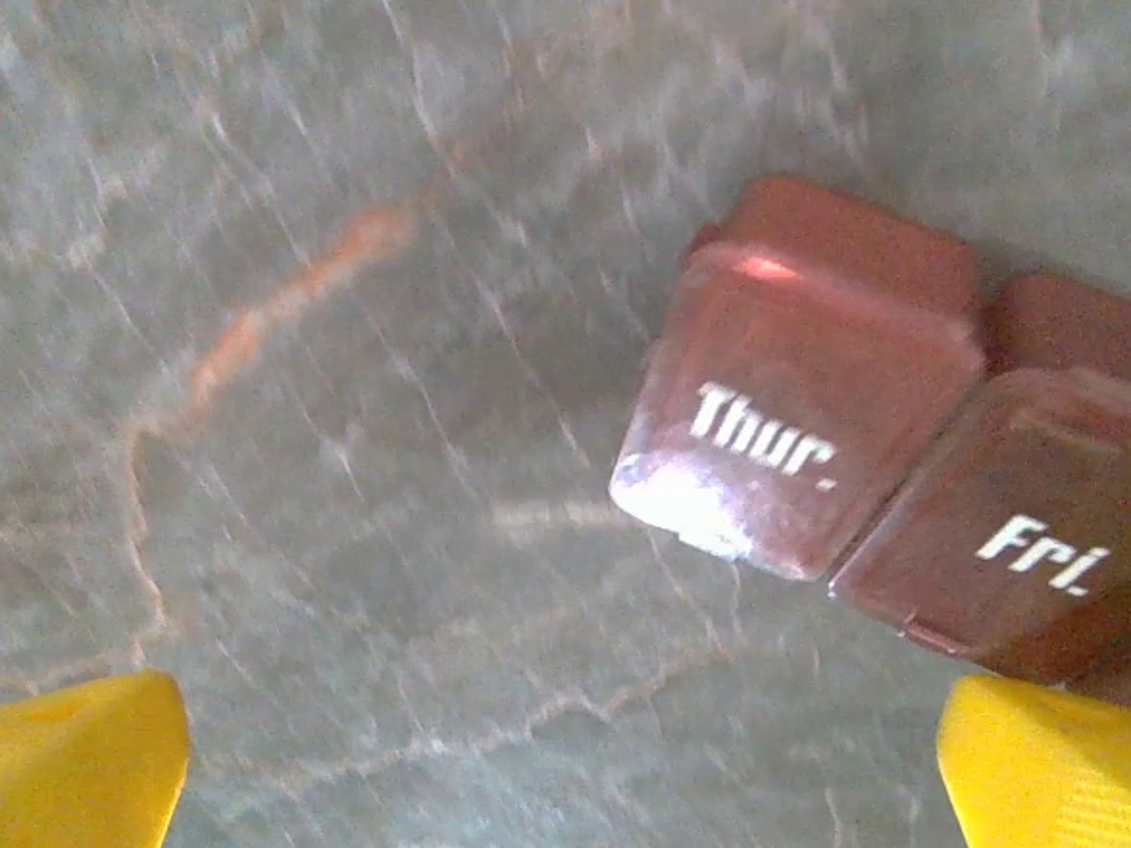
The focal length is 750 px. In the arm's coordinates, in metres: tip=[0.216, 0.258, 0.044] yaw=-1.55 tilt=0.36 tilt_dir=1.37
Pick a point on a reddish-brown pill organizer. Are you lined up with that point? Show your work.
Reddish-brown pill organizer: pixel (903, 475)
Spot straight below the gripper: (627, 588)
Error right in the picture: about 0.035 m
Error up in the picture: about 0.033 m
Picture right, in the arm's axes = (cos(yaw), sin(yaw)) = (cos(-1.55), sin(-1.55)) = (0.021, -1.000)
Picture up, in the arm's axes = (-sin(yaw), cos(yaw)) = (1.000, 0.021)
Move = error right * picture right + error up * picture up = 0.035 * (0.021, -1.000) + 0.033 * (1.000, 0.021) = (0.034, -0.034) m
New position = tip + move = (0.216, 0.258) + (0.034, -0.034) = (0.250, 0.224) m
Length of the move = sqrt(0.034^2 + (-0.034)^2) = 0.048 m
Lined up (within 0.02 m)? 0.048 >= 0.02, so no
